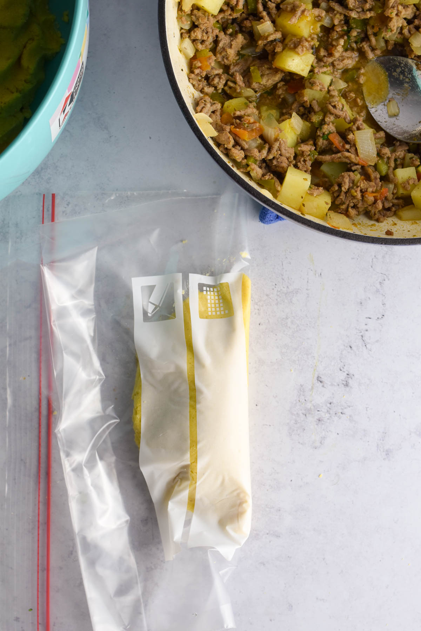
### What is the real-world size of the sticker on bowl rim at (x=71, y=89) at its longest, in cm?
I make the sticker on bowl rim at (x=71, y=89) about 8.1 centimeters.

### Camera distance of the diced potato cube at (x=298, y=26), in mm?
Roughly 443 millimeters.

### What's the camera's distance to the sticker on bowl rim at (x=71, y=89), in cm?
I'd say 40.1 centimeters.

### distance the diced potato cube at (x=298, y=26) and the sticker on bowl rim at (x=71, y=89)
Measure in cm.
Best guess: 15.0 centimeters.

